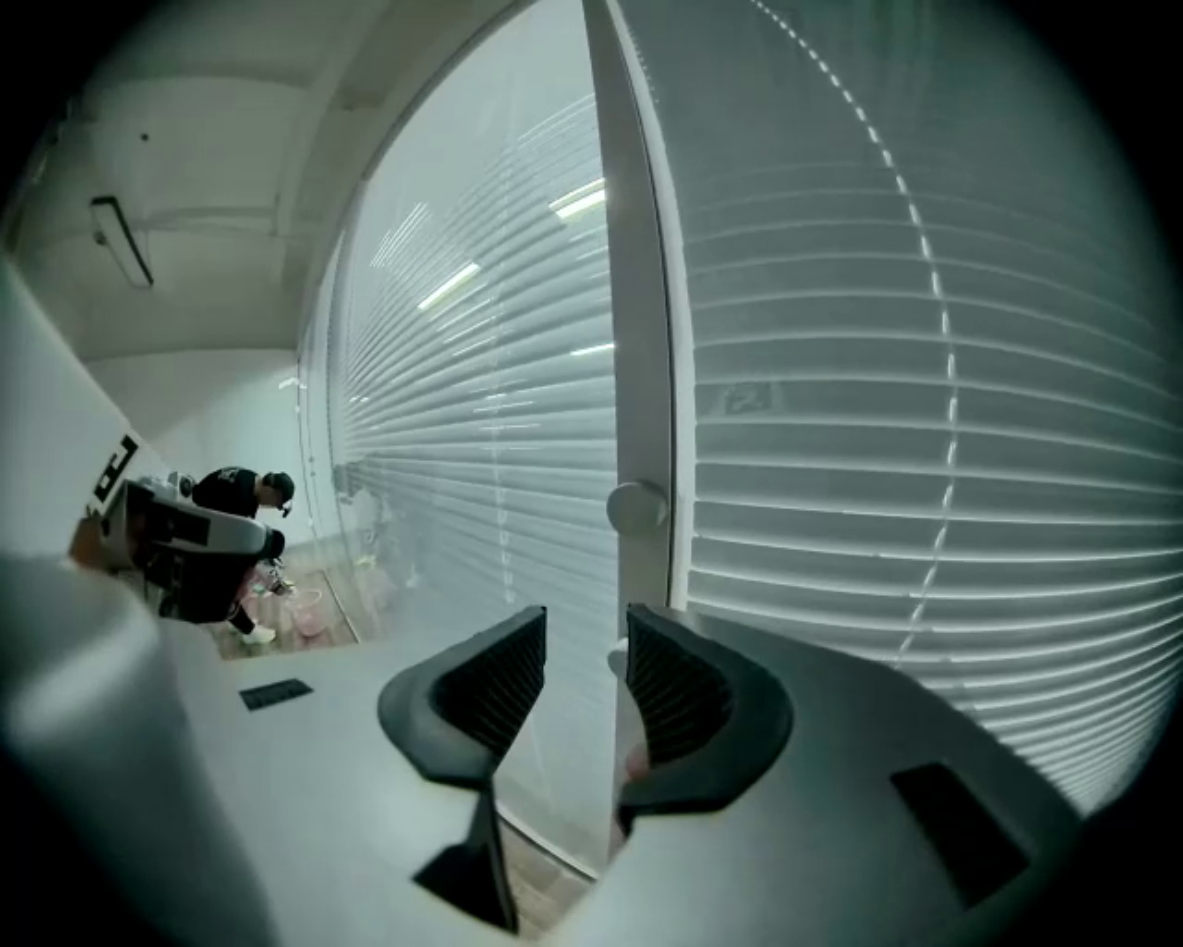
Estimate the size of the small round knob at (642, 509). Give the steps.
Physical span ≈ 3.4 cm
Edge pixels: (607, 509), (668, 509)
Apparent span = 668 - 607 = 61 px
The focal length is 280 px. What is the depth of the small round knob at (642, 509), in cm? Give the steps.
Distance = focal length · physical span / apparent span = 280 · 3.4 / 61 = 15.6 cm
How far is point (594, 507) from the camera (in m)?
0.206
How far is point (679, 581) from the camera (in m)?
0.168
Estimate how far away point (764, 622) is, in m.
0.141
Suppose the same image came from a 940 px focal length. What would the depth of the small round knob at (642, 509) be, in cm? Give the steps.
Distance = focal length · physical span / apparent span = 940 · 3.4 / 61 = 52.4 cm
